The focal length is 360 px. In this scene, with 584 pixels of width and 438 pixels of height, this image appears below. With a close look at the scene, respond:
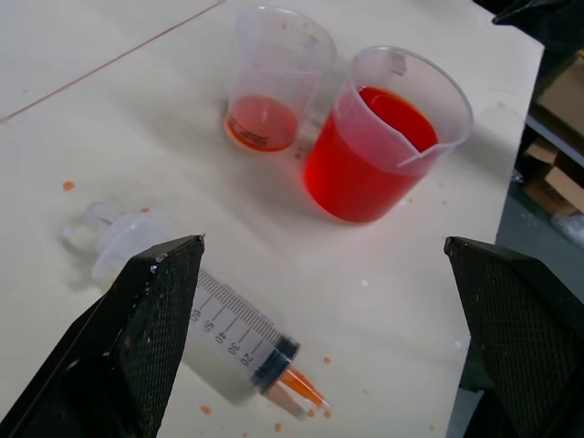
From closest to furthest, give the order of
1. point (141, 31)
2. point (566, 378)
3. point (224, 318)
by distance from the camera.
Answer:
point (566, 378)
point (224, 318)
point (141, 31)

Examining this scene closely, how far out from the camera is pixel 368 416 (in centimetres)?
22.9

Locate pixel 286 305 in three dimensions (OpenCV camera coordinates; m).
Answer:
(-0.003, 0.059, 0.252)

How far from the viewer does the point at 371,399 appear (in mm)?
235

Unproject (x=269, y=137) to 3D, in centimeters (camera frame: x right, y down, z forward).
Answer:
(-1.7, -7.0, 30.5)

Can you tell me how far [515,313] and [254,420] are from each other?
184 millimetres

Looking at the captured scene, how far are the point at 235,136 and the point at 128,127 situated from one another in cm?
8.7

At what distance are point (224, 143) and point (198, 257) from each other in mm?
226

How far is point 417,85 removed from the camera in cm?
27.4

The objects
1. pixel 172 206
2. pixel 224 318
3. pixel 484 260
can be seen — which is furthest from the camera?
pixel 172 206

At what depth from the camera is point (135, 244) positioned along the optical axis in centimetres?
21.2

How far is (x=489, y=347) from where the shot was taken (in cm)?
8.0

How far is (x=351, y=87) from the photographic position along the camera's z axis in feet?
0.76

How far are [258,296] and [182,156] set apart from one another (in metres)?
0.13

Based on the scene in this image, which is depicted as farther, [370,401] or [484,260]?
[370,401]

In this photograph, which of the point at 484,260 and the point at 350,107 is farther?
the point at 350,107

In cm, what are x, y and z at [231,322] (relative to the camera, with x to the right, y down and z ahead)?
(-3.3, 5.8, 20.5)

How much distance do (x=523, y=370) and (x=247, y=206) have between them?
23.3cm

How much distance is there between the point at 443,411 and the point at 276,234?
170mm

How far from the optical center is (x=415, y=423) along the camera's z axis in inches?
9.25

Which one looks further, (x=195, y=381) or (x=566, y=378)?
(x=195, y=381)

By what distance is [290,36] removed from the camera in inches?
11.00

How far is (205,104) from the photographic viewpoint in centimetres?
32.7
